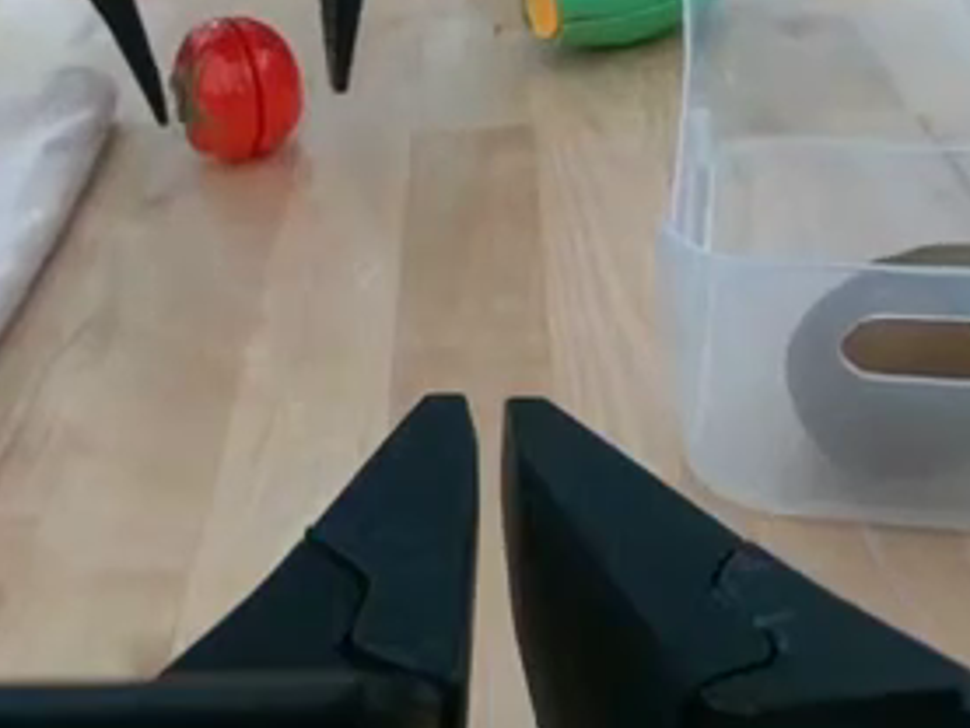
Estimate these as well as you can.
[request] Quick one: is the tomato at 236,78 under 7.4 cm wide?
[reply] Yes.
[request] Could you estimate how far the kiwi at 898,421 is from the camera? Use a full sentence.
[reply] The distance between the lens and the kiwi at 898,421 is 25.4 cm.
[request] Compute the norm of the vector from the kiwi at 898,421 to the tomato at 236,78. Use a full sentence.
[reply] The estimated distance from the tomato at 236,78 to the kiwi at 898,421 is 26.5 cm.
